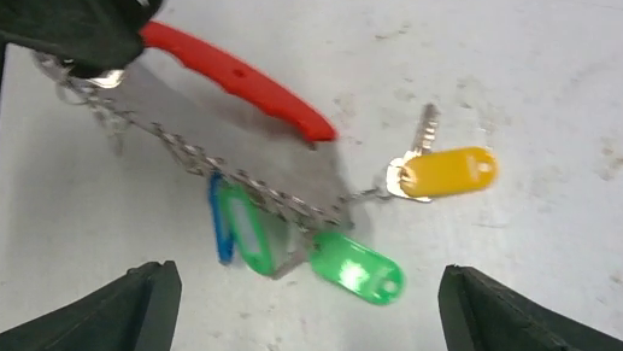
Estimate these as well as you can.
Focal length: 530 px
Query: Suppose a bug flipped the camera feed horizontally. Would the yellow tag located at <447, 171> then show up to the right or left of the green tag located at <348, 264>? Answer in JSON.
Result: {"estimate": "left"}
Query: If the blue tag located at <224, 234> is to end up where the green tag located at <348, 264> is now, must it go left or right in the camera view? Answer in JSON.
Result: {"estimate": "right"}
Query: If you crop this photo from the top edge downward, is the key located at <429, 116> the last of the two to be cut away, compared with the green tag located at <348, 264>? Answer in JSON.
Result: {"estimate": "no"}
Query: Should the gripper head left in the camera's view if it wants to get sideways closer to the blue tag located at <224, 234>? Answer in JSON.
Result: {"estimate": "yes"}
